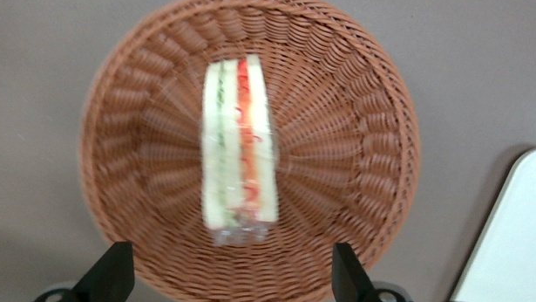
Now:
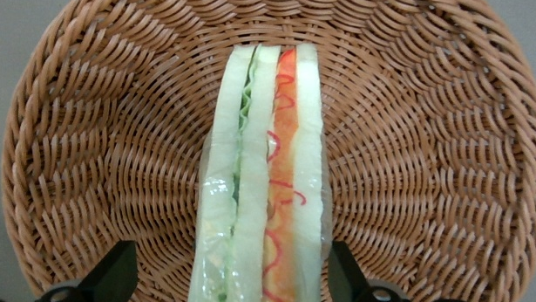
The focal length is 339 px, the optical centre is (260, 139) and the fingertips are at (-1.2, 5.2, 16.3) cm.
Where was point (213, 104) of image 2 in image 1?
[201, 100]
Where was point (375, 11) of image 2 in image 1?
[290, 28]
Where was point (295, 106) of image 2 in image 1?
[249, 91]
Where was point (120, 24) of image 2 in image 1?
[139, 62]
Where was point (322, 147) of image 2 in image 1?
[269, 111]
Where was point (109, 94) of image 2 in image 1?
[135, 108]
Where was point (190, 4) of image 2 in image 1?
[179, 45]
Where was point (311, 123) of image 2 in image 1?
[260, 99]
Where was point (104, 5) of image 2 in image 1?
[129, 53]
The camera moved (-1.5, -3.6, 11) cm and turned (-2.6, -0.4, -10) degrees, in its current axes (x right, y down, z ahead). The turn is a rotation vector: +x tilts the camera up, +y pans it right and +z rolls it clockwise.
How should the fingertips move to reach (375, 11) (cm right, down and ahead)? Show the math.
Match in image 1: (290, 28)
Lens distortion: small
Corrected for the turn = (290, 28) rotated by (2.6, 0.4, 10) degrees = (313, 18)
Parallax in x = 313 - 375 = -62 px
Pixels from centre = 313 - 260 = 53 px
Depth = (focal length * move right - pixels from centre * move ahead) / parallax = (339 * (-1.5) - 53 * 11) / (-62) = (-508.5 - 583) / (-62) = -1091.5 / (-62) = 17.6 cm
Right of the camera = (x - centre x) * depth / focal length = (375 - 260) * 17.6 / 339 = 6.0 cm
Down from the camera = (y - centre y) * depth / focal length = (11 - 139) * 17.6 / 339 = -6.6 cm
Offset = (right, down, depth) - fingertips = (6.0, -6.6, 17.6) - (-1.2, 5.2, 16.3) = (7.2, -11.8, 1.3) cm
If I closed now, would that point be between the fingertips? no
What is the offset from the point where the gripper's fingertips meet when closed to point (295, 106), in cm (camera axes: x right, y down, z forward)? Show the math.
Match in image 1: (249, 91)
Lens distortion: small
Corrected for the turn = (249, 91) rotated by (2.6, 0.4, 10) degrees = (261, 74)
Parallax in x = 261 - 295 = -34 px
Pixels from centre = 261 - 260 = 1 px
Depth = (focal length * move right - pixels from centre * move ahead) / parallax = (339 * (-1.5) - 1 * 11) / (-34) = (-508.5 - 11) / (-34) = -519.5 / (-34) = 15.3 cm
Right of the camera = (x - centre x) * depth / focal length = (295 - 260) * 15.3 / 339 = 1.6 cm
Down from the camera = (y - centre y) * depth / focal length = (106 - 139) * 15.3 / 339 = -1.5 cm
Offset = (right, down, depth) - fingertips = (1.6, -1.5, 15.3) - (-1.2, 5.2, 16.3) = (2.8, -6.7, -1.0) cm
If I closed now, would that point be between the fingertips? no
